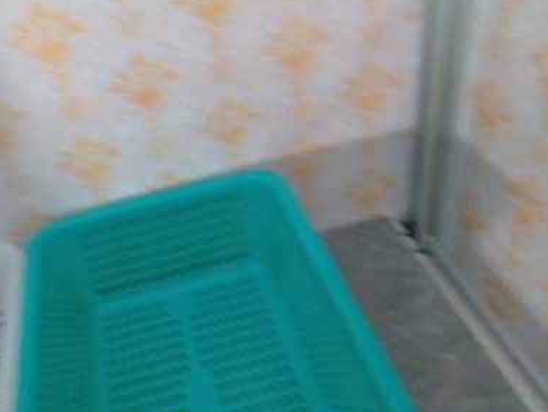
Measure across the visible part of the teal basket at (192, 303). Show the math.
Actual size ≈ 27.6 cm
Opposite edges: (23, 325), (373, 337)
Apparent size = √((373 - 23)² + (337 - 325)²) = 350 px
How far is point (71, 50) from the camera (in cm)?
47.8
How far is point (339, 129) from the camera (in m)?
0.578
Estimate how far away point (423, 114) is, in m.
0.566
